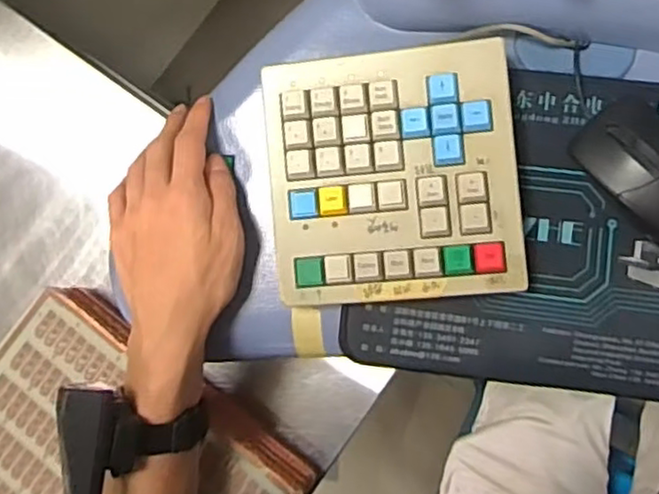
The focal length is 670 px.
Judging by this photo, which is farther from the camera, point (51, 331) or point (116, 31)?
point (116, 31)

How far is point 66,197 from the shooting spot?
60.1cm

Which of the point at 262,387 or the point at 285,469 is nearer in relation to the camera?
the point at 285,469

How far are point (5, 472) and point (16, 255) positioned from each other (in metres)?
0.177

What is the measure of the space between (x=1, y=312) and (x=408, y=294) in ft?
1.239

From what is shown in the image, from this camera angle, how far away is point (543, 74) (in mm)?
429

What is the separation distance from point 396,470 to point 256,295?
75.1 centimetres

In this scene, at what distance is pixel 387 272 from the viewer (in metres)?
0.420

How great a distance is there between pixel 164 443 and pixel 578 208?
0.299 metres

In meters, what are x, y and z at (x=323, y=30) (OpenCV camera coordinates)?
(-0.004, -0.154, 0.466)

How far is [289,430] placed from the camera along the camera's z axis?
562 millimetres

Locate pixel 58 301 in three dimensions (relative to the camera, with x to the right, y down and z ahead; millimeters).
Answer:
(-209, 40, 537)

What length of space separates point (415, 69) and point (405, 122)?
3.4cm

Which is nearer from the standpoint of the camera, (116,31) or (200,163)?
(200,163)

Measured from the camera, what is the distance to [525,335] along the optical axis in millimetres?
430

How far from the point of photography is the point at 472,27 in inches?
16.80

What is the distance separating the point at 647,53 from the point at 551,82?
0.066 meters

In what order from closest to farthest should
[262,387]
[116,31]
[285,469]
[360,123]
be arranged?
1. [360,123]
2. [285,469]
3. [262,387]
4. [116,31]

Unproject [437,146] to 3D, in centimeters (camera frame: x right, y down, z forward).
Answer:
(6.7, -6.2, 40.8)

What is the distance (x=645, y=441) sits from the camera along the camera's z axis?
68.8 centimetres

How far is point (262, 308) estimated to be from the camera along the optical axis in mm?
471

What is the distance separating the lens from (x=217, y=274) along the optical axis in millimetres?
435

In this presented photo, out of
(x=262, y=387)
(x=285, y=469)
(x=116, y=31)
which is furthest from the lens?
(x=116, y=31)
